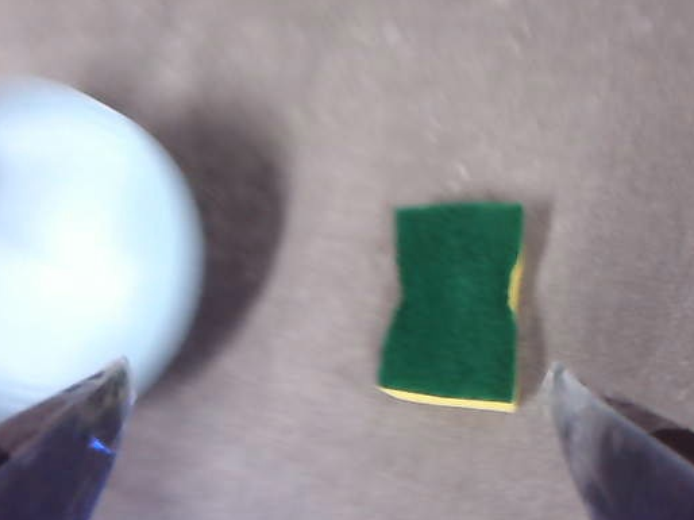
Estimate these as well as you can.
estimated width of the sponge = 58 mm.
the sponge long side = 102 mm.
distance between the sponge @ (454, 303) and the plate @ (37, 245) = 277 mm.
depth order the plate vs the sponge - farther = The plate.
